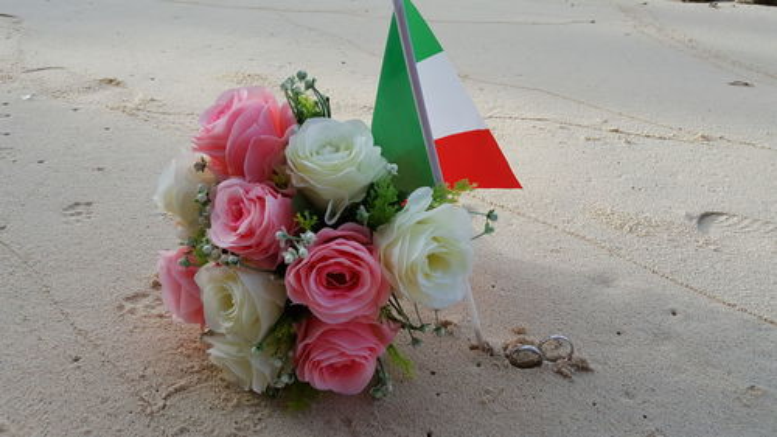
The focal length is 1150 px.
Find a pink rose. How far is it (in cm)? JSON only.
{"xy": [339, 276], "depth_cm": 70.5}
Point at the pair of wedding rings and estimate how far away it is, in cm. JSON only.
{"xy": [541, 352], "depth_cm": 79.7}
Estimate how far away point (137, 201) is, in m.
0.993
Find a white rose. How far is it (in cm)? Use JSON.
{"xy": [428, 251], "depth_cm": 68.8}
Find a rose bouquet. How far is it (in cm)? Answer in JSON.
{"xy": [305, 243], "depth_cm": 68.5}
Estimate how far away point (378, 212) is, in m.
0.715
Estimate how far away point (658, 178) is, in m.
1.098
